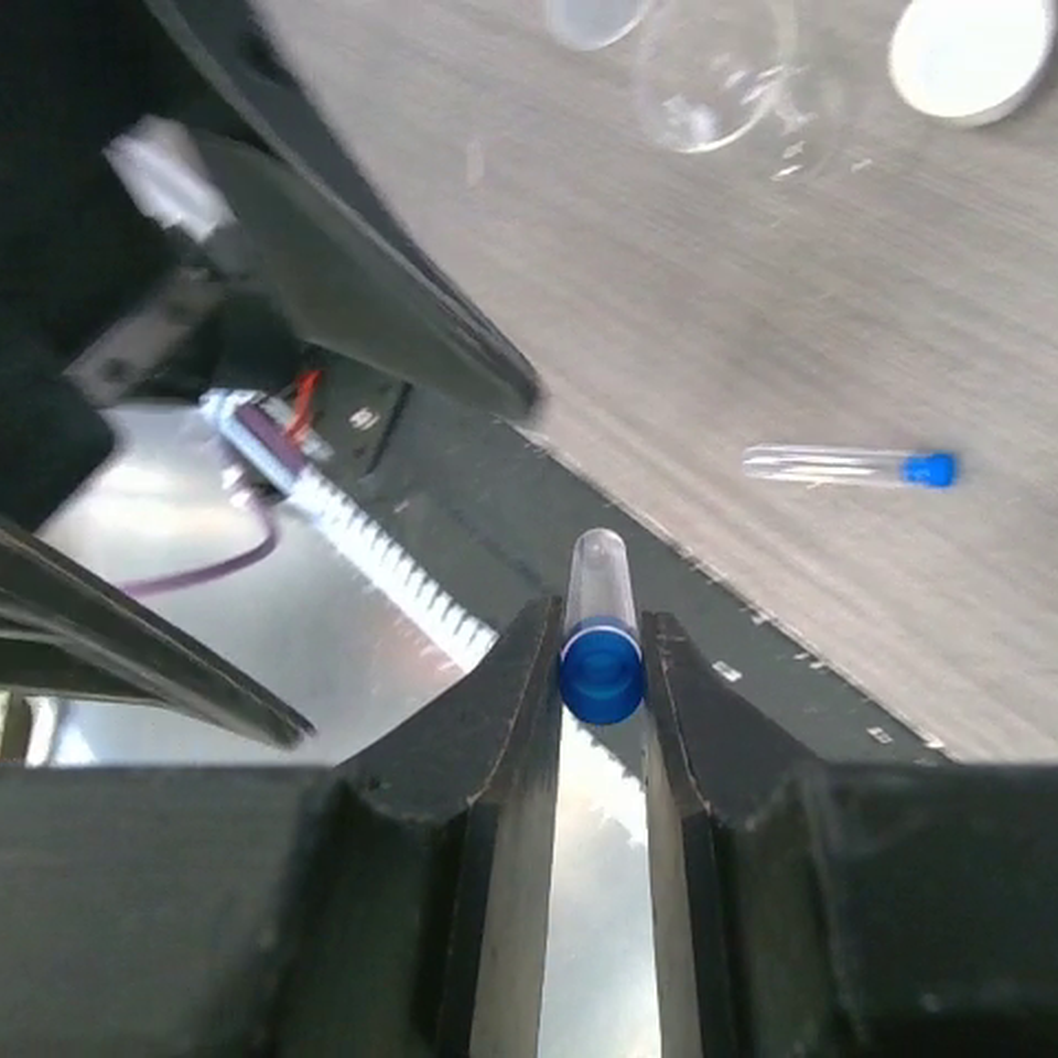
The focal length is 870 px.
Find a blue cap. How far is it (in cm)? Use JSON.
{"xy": [600, 666], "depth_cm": 12.7}
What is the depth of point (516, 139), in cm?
41.7
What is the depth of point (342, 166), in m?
0.166
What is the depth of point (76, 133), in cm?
15.9
